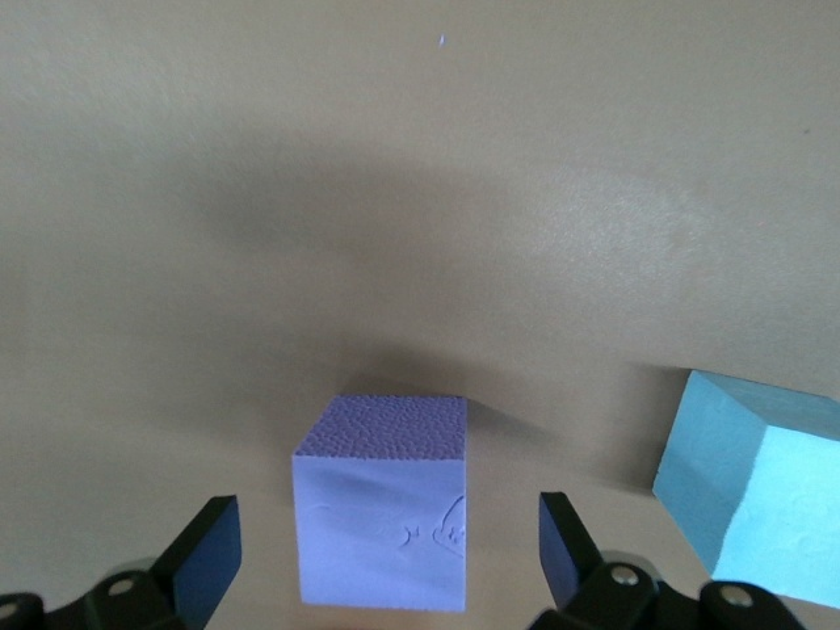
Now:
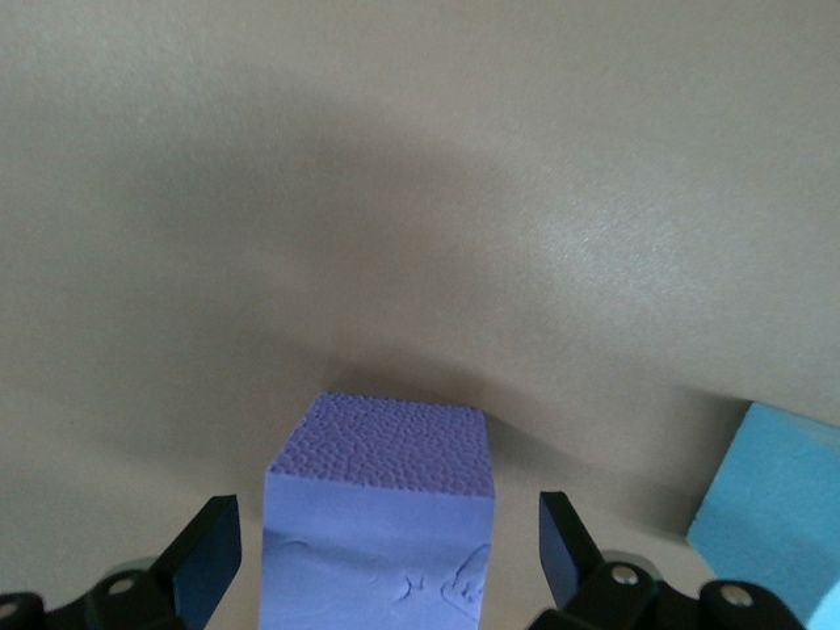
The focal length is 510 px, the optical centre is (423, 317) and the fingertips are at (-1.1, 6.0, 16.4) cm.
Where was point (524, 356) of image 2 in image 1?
[502, 345]
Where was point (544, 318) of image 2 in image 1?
[515, 314]
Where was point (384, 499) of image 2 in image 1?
[381, 468]
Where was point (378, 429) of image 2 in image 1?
[379, 419]
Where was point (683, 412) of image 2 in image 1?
[633, 384]
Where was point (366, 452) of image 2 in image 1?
[368, 436]
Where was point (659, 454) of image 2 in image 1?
[618, 421]
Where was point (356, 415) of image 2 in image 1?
[362, 410]
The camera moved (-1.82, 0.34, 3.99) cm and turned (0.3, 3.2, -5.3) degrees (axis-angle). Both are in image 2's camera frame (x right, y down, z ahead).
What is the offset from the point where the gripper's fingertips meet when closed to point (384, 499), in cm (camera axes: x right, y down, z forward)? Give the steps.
Match in image 1: (381, 468)
Lens distortion: small
With the camera's turn undone = (381, 468) rotated by (-0.3, -3.2, 5.3) degrees = (338, 466)
Shift in x = 338 - 384 = -46 px
Pixels from centre = 338 - 423 = -85 px
Depth = (focal length * move right - pixels from centre * move ahead) / shift = (510 * (-1.82) - (-85) * 3.99) / (-46) = (-928.2 - (-339.15)) / (-46) = -589.05 / (-46) = 12.8 cm
Right of the camera = (x - centre x) * depth / focal length = (384 - 423) * 12.8 / 510 = -1.0 cm
Down from the camera = (y - centre y) * depth / focal length = (499 - 317) * 12.8 / 510 = 4.6 cm
Offset = (right, down, depth) - fingertips = (-1.0, 4.6, 12.8) - (-1.1, 6.0, 16.4) = (0.1, -1.4, -3.6) cm
Between the fingers? maybe
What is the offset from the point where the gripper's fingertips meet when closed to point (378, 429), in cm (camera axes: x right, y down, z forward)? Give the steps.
Match in image 1: (379, 419)
Lens distortion: small
With the camera's turn undone = (379, 419) rotated by (-0.3, -3.2, 5.3) degrees = (341, 417)
Shift in x = 341 - 378 = -37 px
Pixels from centre = 341 - 423 = -82 px
Depth = (focal length * move right - pixels from centre * move ahead) / shift = (510 * (-1.82) - (-82) * 3.99) / (-37) = (-928.2 - (-327.18)) / (-37) = -601.02 / (-37) = 16.2 cm
Right of the camera = (x - centre x) * depth / focal length = (378 - 423) * 16.2 / 510 = -1.4 cm
Down from the camera = (y - centre y) * depth / focal length = (429 - 317) * 16.2 / 510 = 3.6 cm
Offset = (right, down, depth) - fingertips = (-1.4, 3.6, 16.2) - (-1.1, 6.0, 16.4) = (-0.3, -2.4, -0.2) cm
Between the fingers? no
